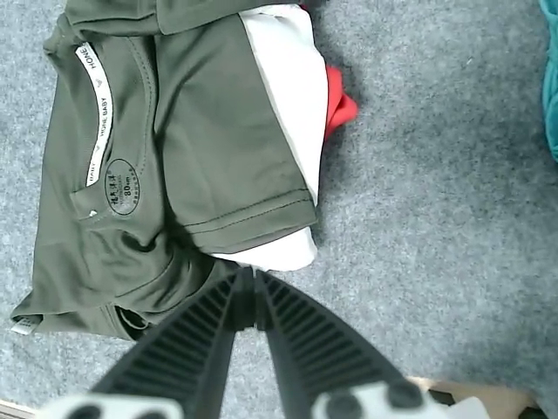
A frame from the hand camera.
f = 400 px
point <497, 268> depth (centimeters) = 20.5
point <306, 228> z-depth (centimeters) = 19.9
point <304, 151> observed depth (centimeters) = 18.1
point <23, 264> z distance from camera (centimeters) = 27.9
